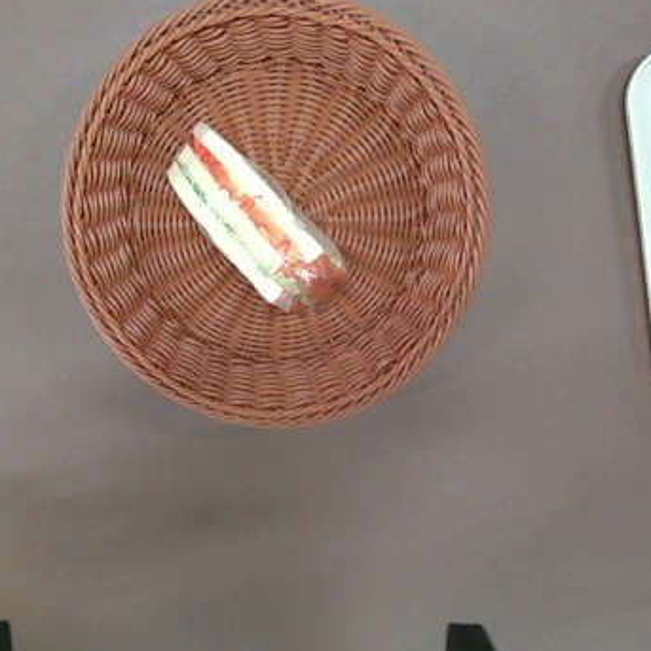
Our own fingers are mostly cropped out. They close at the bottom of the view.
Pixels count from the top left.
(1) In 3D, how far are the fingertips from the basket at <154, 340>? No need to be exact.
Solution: Around 41 cm
